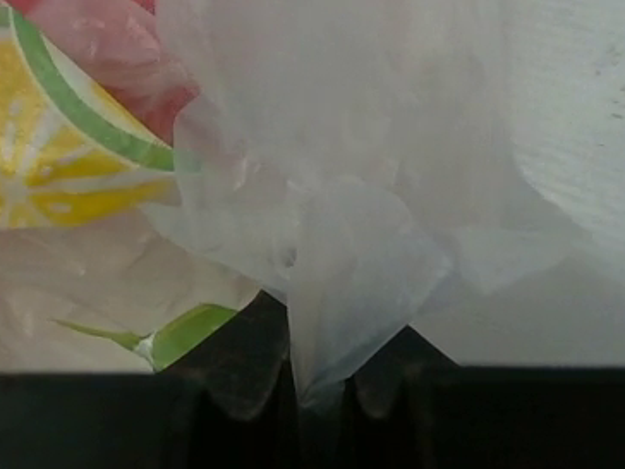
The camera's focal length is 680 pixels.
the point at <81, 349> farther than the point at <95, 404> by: 6.0 inches.
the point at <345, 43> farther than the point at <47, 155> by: 0.9 inches.
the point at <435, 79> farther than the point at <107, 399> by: 5.3 inches.
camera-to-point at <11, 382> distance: 1.5 inches.
